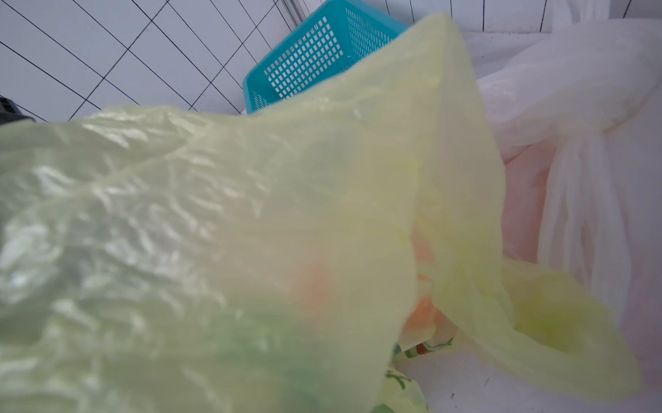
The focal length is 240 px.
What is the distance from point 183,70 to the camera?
608mm

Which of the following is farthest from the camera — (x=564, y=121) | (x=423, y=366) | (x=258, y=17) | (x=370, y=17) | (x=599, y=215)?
(x=258, y=17)

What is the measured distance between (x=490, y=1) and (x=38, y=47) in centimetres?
82.0

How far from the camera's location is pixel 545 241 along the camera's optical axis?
0.170 m

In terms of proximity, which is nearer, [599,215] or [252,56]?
[599,215]

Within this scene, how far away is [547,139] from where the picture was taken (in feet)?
0.634

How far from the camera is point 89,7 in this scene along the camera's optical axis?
46.1 centimetres

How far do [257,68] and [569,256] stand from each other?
561mm

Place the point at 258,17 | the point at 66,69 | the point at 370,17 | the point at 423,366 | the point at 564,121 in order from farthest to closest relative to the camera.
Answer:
the point at 258,17, the point at 66,69, the point at 370,17, the point at 423,366, the point at 564,121

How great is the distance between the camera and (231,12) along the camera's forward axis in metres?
0.621

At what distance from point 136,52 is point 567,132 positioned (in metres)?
0.774

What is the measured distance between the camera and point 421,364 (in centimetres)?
24.8

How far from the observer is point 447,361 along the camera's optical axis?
0.240 m

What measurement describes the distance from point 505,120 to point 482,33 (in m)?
0.299

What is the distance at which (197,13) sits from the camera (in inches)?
22.74

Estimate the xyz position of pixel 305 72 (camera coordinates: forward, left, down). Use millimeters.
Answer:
(541, 59, -283)

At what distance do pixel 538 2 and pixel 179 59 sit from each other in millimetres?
720

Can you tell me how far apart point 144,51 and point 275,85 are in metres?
0.329

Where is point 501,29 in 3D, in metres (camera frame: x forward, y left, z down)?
(0.392, -0.263, -0.257)

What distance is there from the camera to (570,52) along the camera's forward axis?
0.177 metres

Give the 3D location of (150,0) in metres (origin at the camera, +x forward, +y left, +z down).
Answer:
(0.514, 0.409, -0.434)

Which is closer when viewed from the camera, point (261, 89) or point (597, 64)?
point (597, 64)

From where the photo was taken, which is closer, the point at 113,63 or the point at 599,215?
the point at 599,215
